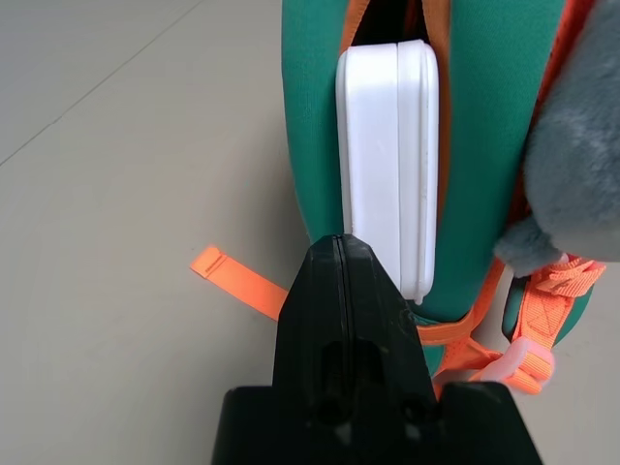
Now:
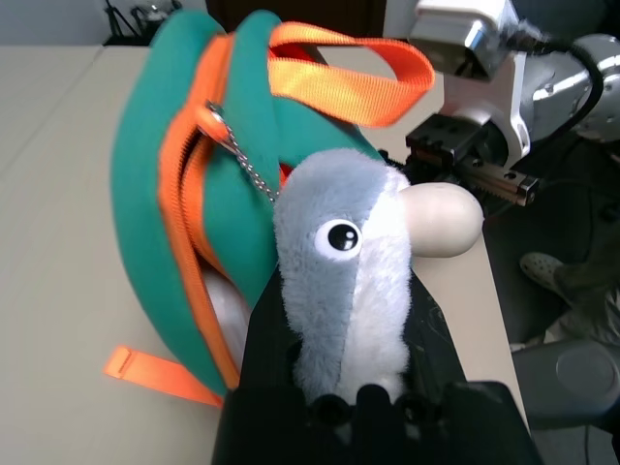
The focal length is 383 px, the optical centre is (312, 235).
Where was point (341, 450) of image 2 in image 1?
on the gripper
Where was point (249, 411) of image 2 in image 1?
on the gripper
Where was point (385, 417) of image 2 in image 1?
on the gripper
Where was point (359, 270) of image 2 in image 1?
out of view
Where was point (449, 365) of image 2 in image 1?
on the gripper
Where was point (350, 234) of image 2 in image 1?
out of view
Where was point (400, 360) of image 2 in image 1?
moved
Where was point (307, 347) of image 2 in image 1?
moved
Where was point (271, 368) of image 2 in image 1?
on the gripper
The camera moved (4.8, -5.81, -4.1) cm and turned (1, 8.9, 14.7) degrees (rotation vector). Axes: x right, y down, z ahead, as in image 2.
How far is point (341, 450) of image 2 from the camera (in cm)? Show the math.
In image 1: it moves with the camera, so can't triangulate
Depth ≈ 5.7 cm
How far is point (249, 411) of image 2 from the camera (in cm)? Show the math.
In image 1: it moves with the camera, so can't triangulate
Depth ≈ 6.2 cm
